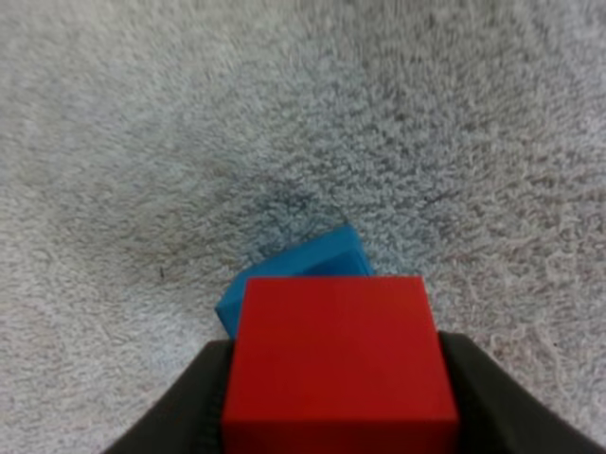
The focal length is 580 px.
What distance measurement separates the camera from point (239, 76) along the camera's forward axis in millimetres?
162

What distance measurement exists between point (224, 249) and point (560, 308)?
10.1 cm

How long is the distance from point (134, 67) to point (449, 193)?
9.6 cm

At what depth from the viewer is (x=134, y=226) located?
6.68 inches

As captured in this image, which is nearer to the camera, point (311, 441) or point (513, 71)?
point (311, 441)

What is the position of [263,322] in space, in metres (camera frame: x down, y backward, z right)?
(0.017, -0.112, -0.009)

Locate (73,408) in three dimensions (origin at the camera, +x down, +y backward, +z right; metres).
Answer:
(0.053, -0.179, -0.073)

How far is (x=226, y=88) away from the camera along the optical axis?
163 mm

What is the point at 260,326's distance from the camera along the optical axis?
111 mm

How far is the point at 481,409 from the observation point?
0.292 feet

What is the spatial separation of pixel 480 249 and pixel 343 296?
0.07 metres

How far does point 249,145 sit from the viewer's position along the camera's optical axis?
6.50 inches

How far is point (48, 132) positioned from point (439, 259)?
0.12m

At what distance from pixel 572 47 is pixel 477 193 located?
0.05 meters

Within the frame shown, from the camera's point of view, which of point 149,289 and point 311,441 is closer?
point 311,441

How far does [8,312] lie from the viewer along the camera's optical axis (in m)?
0.17

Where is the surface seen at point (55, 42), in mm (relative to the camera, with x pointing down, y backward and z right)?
(-54, -162, -71)

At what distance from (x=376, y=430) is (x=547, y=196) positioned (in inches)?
3.97

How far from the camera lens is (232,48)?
16.1cm

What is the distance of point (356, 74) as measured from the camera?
0.16m

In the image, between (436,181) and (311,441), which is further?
(436,181)
